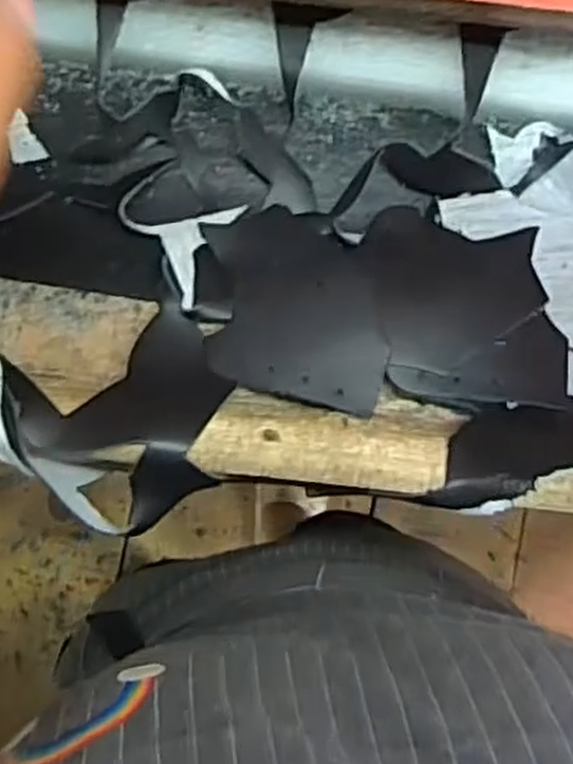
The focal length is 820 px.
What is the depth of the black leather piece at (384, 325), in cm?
47.4
